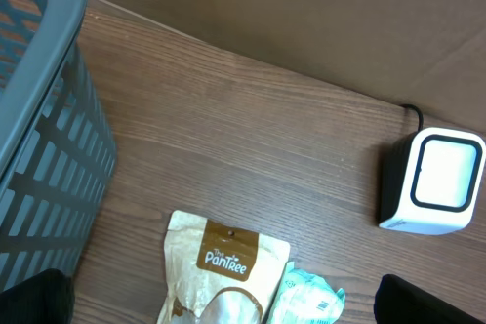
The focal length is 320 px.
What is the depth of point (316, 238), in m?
0.413
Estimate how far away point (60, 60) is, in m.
0.162
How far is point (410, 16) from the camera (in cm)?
32.7
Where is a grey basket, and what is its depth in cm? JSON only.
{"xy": [13, 146], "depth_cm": 14.9}
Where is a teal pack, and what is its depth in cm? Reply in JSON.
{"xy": [308, 305], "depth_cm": 37.3}
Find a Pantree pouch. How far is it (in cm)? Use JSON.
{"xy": [225, 260], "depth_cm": 36.8}
